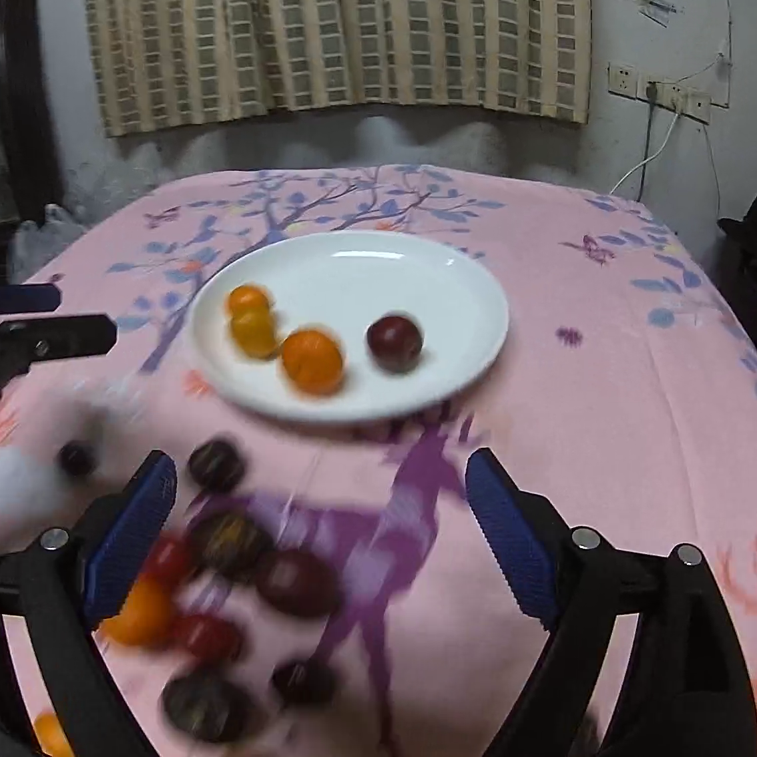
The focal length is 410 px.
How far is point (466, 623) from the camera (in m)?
0.153
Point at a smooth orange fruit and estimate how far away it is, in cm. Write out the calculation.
Position in the image: (314, 363)
Endpoints: (312, 328), (312, 394)
Apparent span = 394 - 328 = 66 px
Real span ≈ 4.2 cm
Depth = focal length * real span / apparent span = 410 * 4.2 / 66 = 26.1 cm
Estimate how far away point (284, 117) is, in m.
1.029
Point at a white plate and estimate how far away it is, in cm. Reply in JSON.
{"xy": [340, 282], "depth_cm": 38.9}
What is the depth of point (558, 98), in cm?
69.2
